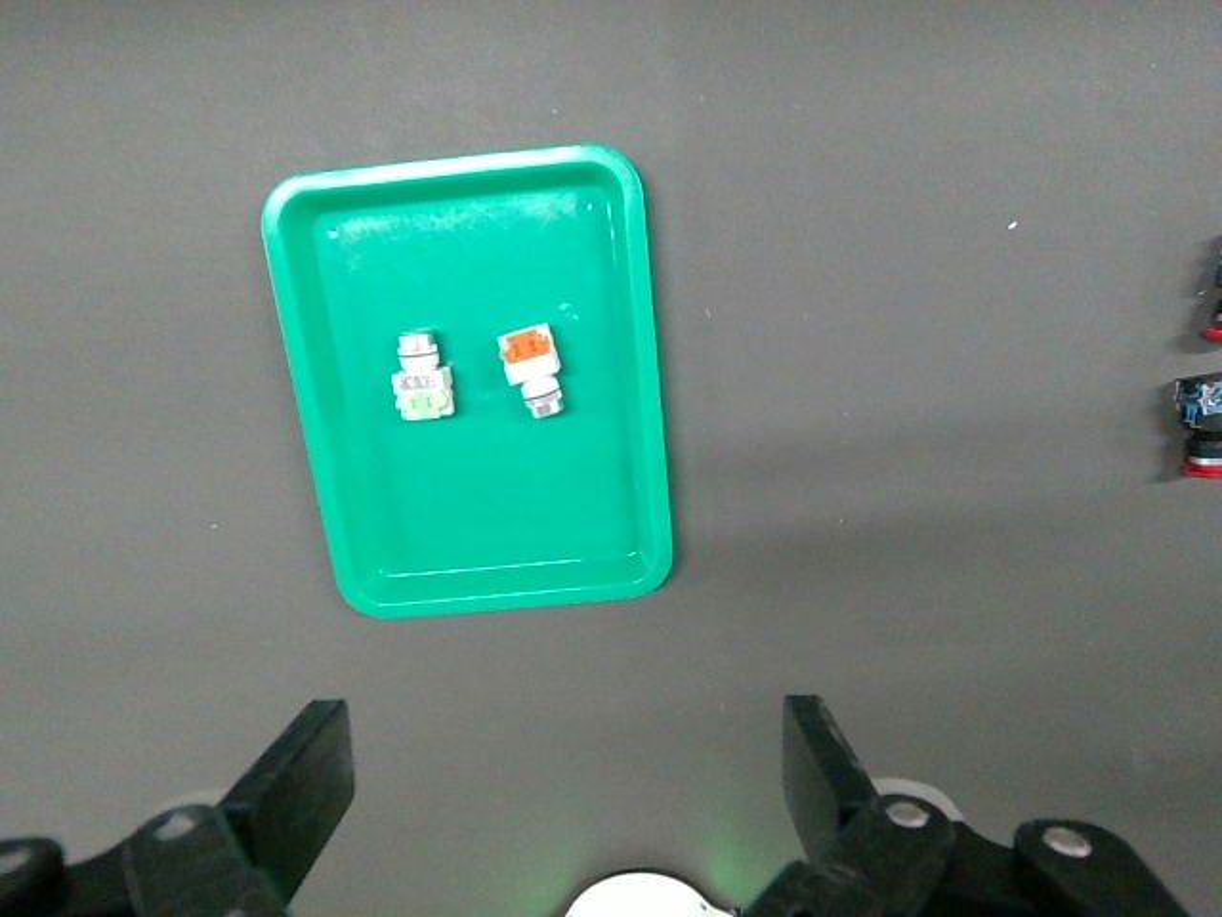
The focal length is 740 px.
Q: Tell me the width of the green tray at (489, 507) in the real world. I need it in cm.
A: 26.0 cm
